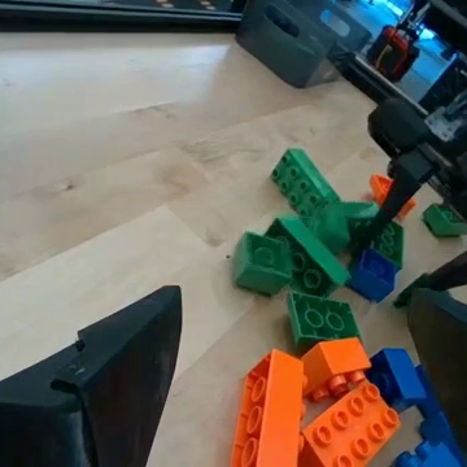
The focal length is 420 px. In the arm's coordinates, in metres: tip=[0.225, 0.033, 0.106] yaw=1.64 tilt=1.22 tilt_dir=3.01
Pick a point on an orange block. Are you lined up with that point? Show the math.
Orange block: pixel (267, 433)
Going straight down, the gripper lands at: (144, 463)
Error right in the image ≈ 0.044 m
Error up in the image ≈ 0.009 m
Image right, in the arm's axes = (cos(yaw), sin(yaw)) = (cos(1.64), sin(1.64)) = (-0.069, 0.998)
Image up, in the arm's axes = (-sin(yaw), cos(yaw)) = (-0.998, -0.069)
Move = error right · image right + error up · image up = 0.044 · (-0.069, 0.998) + 0.009 · (-0.998, -0.069) = (-0.012, 0.043) m
Target = tip + move = (0.225, 0.033) + (-0.012, 0.043) = (0.213, 0.076) m
Distance to move = √((-0.012)² + 0.043²) = 0.045 m
Lined up (within 0.02 m)? 0.045 ≥ 0.02, so no
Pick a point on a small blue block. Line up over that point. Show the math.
Small blue block: pixel (374, 271)
Going straight down, the gripper lands at: (144, 463)
Error right in the image ≈ 0.149 m
Error up in the image ≈ 0.160 m
Image right, in the arm's axes = (cos(yaw), sin(yaw)) = (cos(1.64), sin(1.64)) = (-0.069, 0.998)
Image up, in the arm's axes = (-sin(yaw), cos(yaw)) = (-0.998, -0.069)
Move = error right · image right + error up · image up = 0.149 · (-0.069, 0.998) + 0.160 · (-0.998, -0.069) = (-0.170, 0.138) m
Target = tip + move = (0.225, 0.033) + (-0.170, 0.138) = (0.055, 0.171) m
Distance to move = √((-0.170)² + 0.138²) = 0.219 m
Lined up before moving (within 0.02 m)? 0.219 ≥ 0.02, so no
